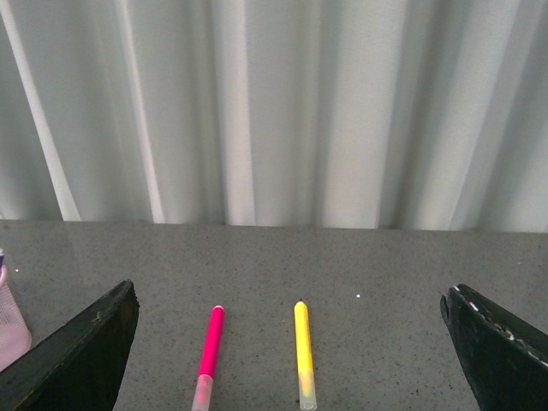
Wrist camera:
Prompt: Looking at the wrist camera feed, what's the up/down separation between the yellow marker at (303, 357) and the gripper's pointing line?
A. up: 258 millimetres
B. down: 258 millimetres
Response: B. down: 258 millimetres

Prompt: wrist view, fingers at the pink pen at (205, 381), up or down?
A. down
B. up
Response: A. down

Prompt: can u tell if the yellow marker at (303, 357) is left or right of gripper
A. right
B. left
Response: A. right

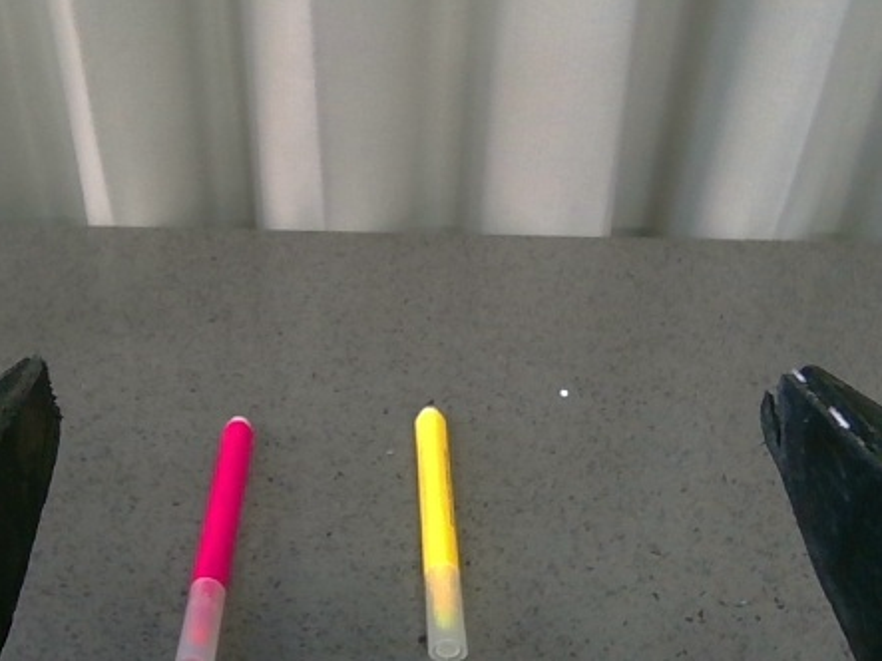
Prompt: Looking at the wrist camera feed, what's the up/down separation between the yellow marker at (448, 586) and the gripper's pointing line?
A. down: 260 millimetres
B. up: 260 millimetres
Response: A. down: 260 millimetres

Prompt: wrist view, fingers at the pink pen at (202, 622), up or down?
A. down
B. up
Response: A. down

Prompt: can u tell if the yellow marker at (448, 586) is left or right of gripper
A. right
B. left
Response: A. right

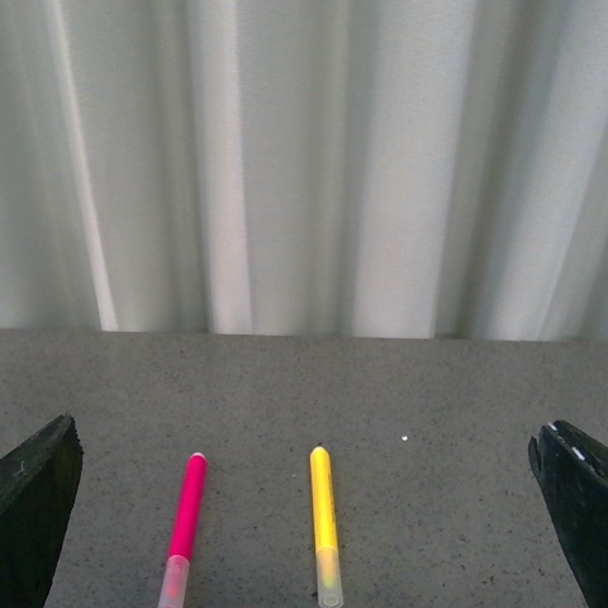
Prompt: Looking at the wrist camera feed, what's the up/down separation between the yellow marker at (329, 585) and the gripper's pointing line?
A. up: 260 millimetres
B. down: 260 millimetres
Response: B. down: 260 millimetres

Prompt: wrist view, fingers at the pink pen at (184, 544), up or down?
A. up
B. down
Response: B. down

Prompt: can u tell if the pink pen at (184, 544) is left or right of gripper
A. left
B. right
Response: A. left

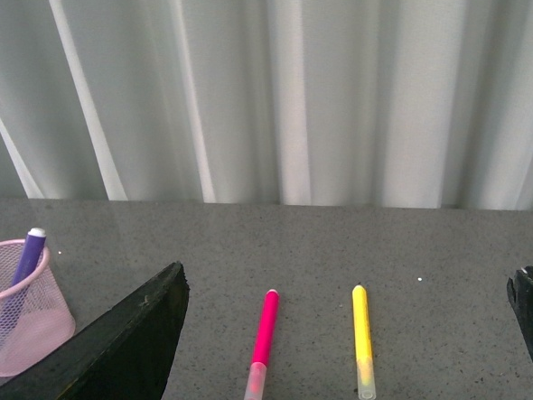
Prompt: Looking at the wrist camera feed, what's the up/down separation between the pink pen at (266, 323) and the gripper's pointing line?
A. up: 260 millimetres
B. down: 260 millimetres
Response: B. down: 260 millimetres

Prompt: wrist view, fingers at the yellow marker at (365, 367), up or down?
A. down
B. up
Response: A. down

Prompt: can u tell if the pink pen at (266, 323) is left or right of gripper
A. left
B. right
Response: A. left

